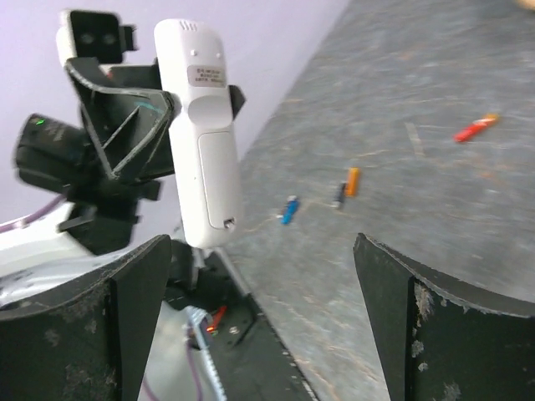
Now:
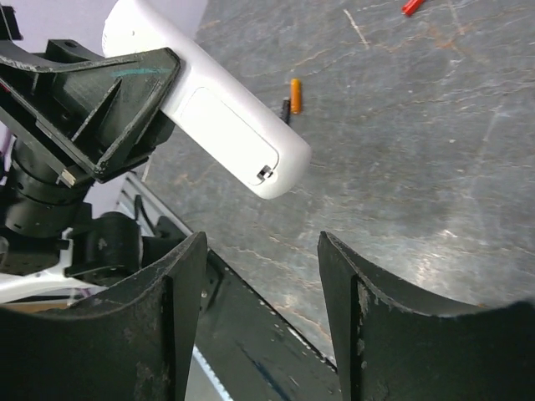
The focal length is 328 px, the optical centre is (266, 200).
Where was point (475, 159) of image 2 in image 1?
[493, 278]
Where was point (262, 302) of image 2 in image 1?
[285, 352]
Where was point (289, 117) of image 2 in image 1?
[343, 198]
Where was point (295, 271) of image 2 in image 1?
[320, 332]
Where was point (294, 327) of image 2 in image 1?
[309, 382]
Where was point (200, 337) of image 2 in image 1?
[223, 368]
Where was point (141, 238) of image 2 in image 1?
[196, 267]
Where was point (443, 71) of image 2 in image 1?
[480, 196]
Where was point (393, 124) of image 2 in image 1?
[430, 229]
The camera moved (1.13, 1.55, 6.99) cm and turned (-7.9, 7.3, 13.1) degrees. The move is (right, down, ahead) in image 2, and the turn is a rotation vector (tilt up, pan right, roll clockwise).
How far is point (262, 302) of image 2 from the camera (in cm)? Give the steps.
Same point in image 1: (285, 352)
Lens distortion: small
Corrected for the turn = (285, 352) rotated by (7.9, -7.3, -13.1) degrees = (271, 297)
Shift in x = 271 - 262 = 9 px, too small to triangulate
Estimated depth: about 36.6 cm
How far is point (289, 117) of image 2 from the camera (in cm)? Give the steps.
Same point in image 1: (343, 198)
Lens distortion: small
Corrected for the turn = (343, 198) rotated by (7.9, -7.3, -13.1) degrees = (293, 141)
Shift in y = 141 - 117 = 24 px
Pixels from centre = 141 - 200 = -59 px
Depth = (focal length * move down - pixels from centre * move ahead) / shift = (328 * 1.55 - (-59) * 6.99) / 24 = (508.4 - (-412.41)) / 24 = 920.81 / 24 = 38.4 cm
